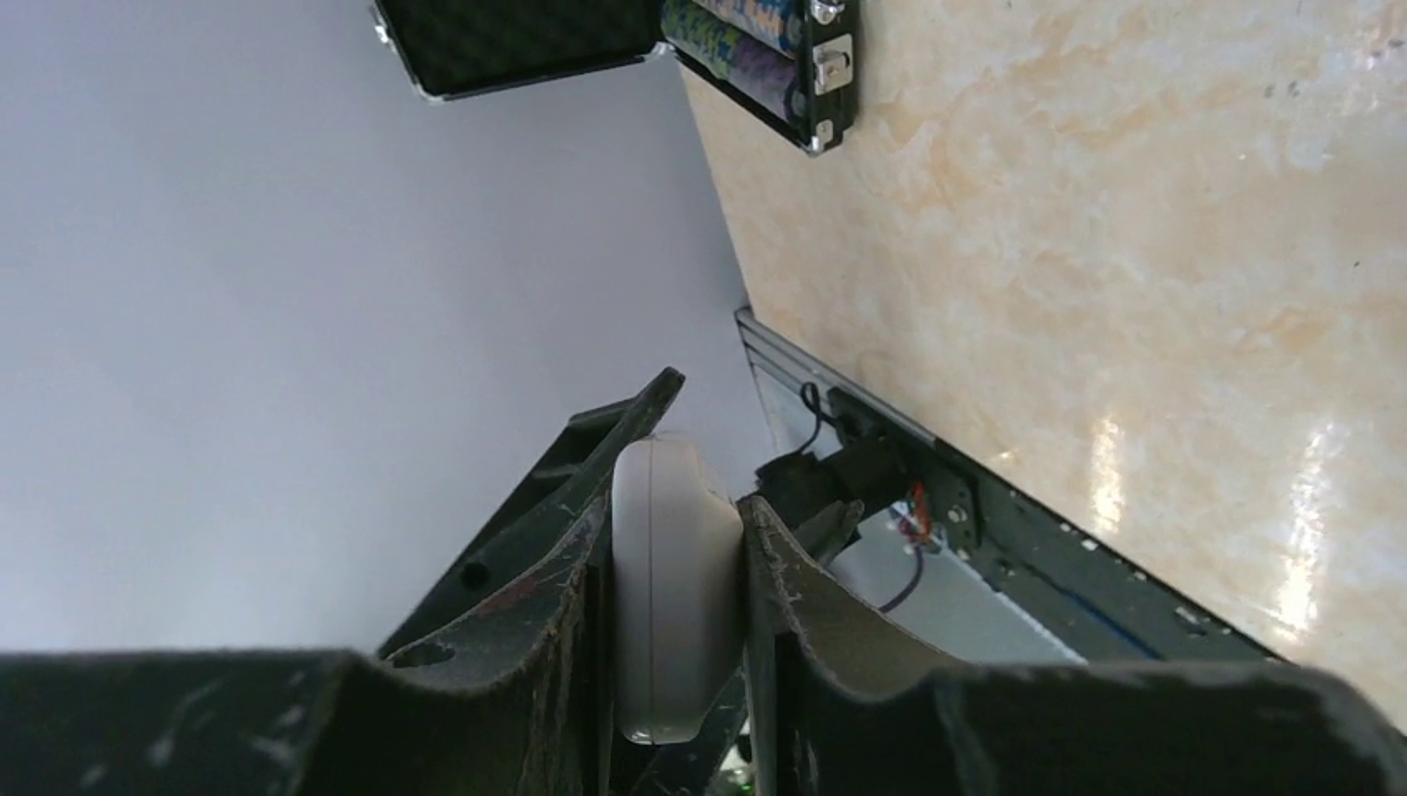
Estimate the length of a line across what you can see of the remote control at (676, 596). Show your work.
Actual span ≈ 4.9 cm
Edges: (676, 435), (676, 742)
Span in pixels = 742 − 435 = 307 px
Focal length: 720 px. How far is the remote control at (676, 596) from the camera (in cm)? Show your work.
Depth = focal length × actual span / span in pixels = 720 × 4.9 / 307 = 11.5 cm
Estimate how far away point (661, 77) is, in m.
0.714
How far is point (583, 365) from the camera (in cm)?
80.6
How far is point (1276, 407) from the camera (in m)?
0.283
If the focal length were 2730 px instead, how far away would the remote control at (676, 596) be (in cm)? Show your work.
Depth = focal length × actual span / span in pixels = 2730 × 4.9 / 307 = 43.6 cm
